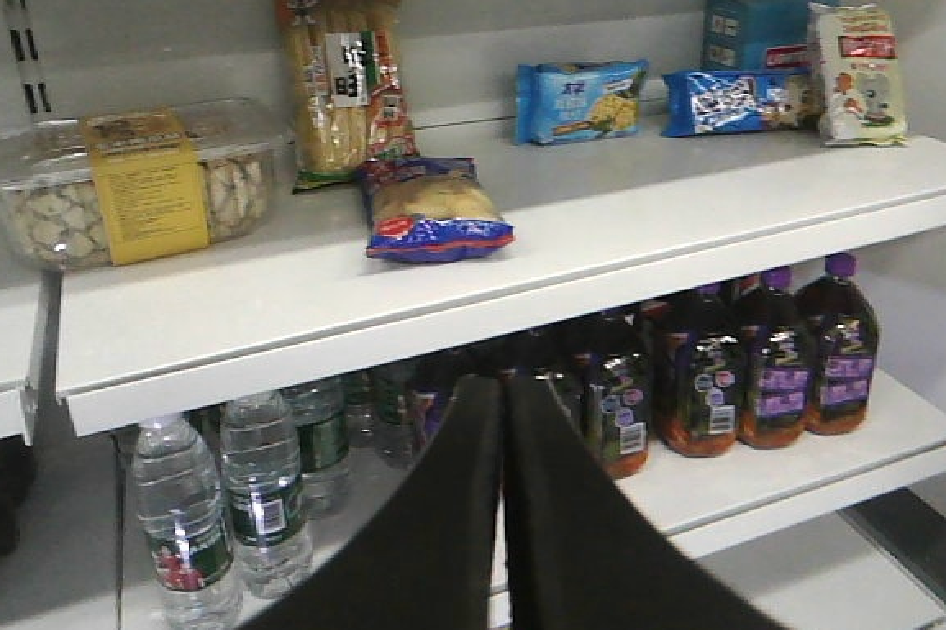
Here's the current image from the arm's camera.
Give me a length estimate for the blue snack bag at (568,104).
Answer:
It's about 5.5 inches long.
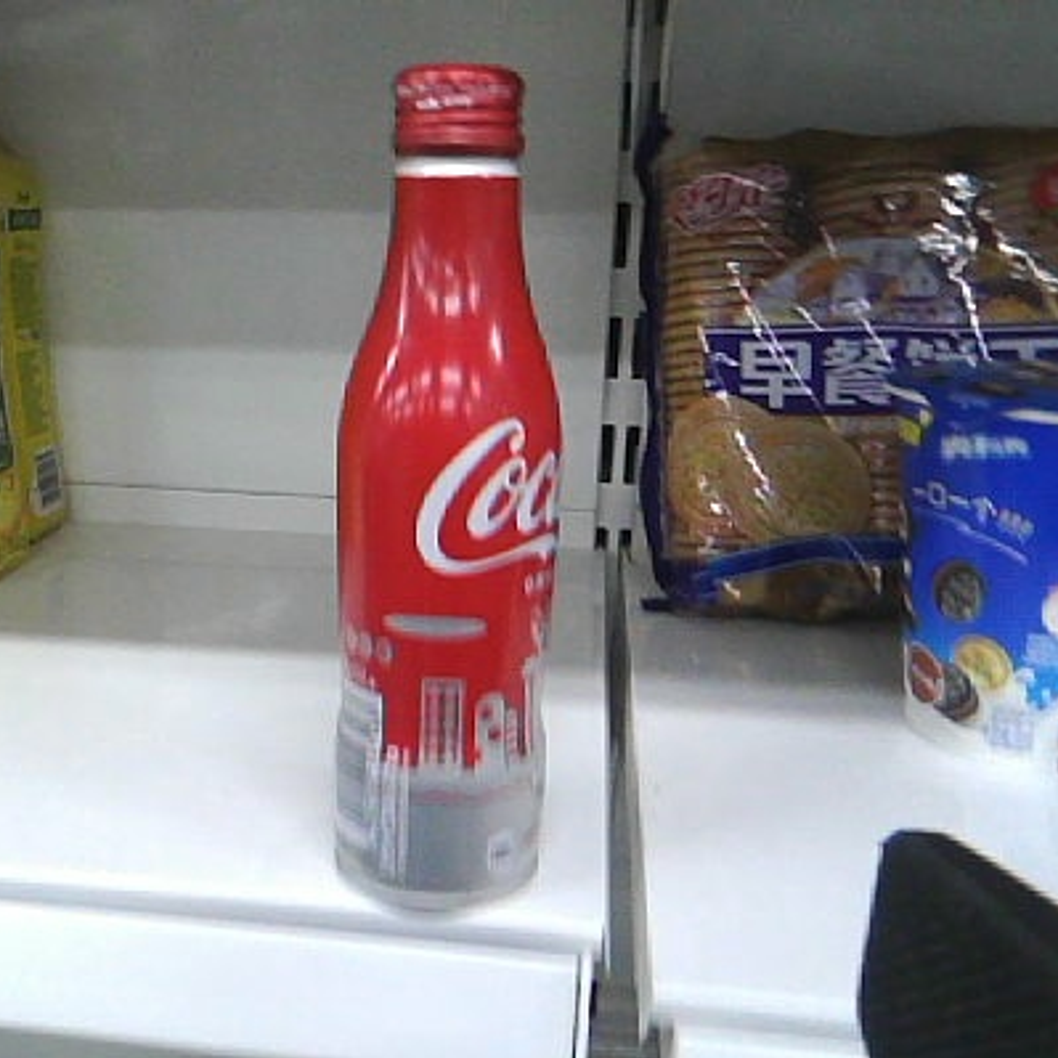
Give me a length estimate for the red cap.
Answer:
It's about 1.0 inches long.
